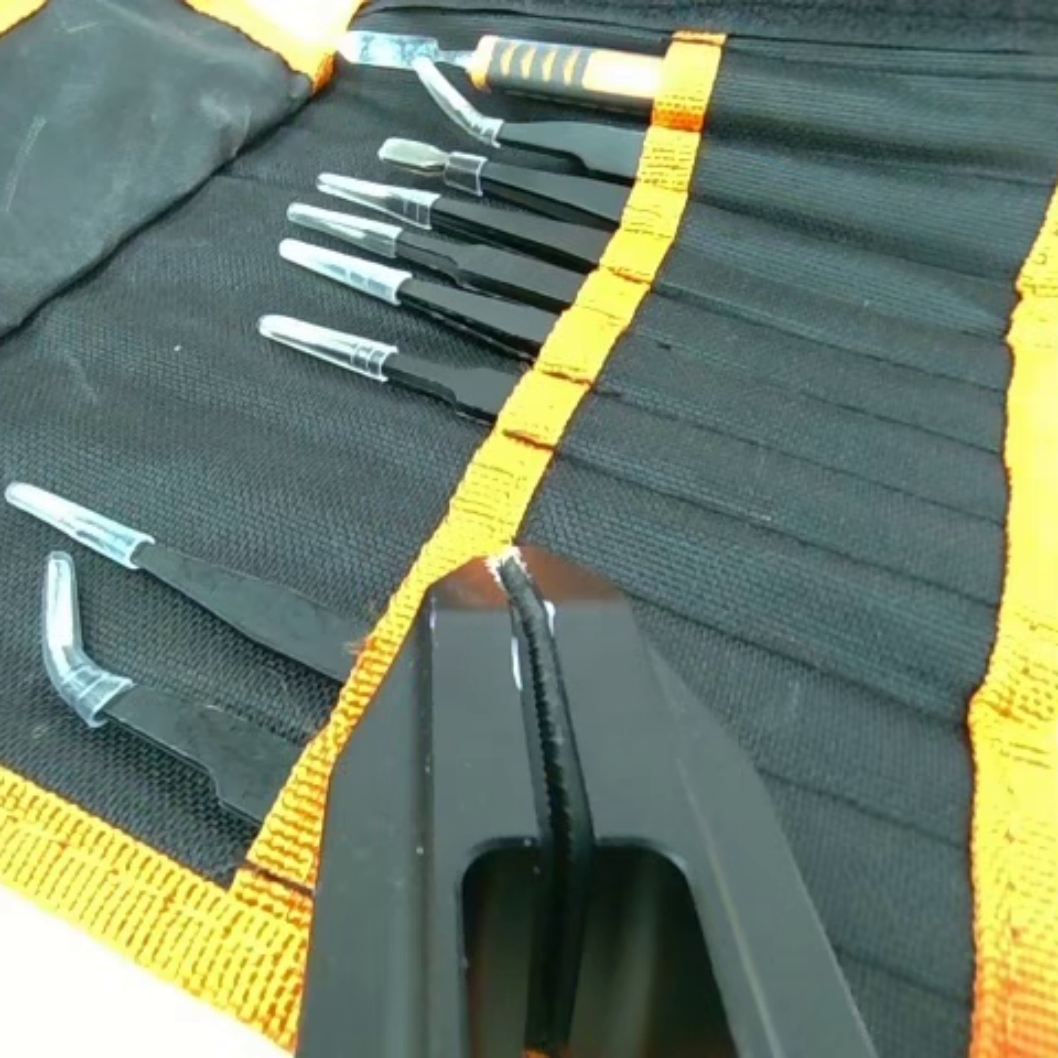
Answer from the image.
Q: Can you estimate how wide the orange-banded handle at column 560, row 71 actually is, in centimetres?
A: 1.1 cm
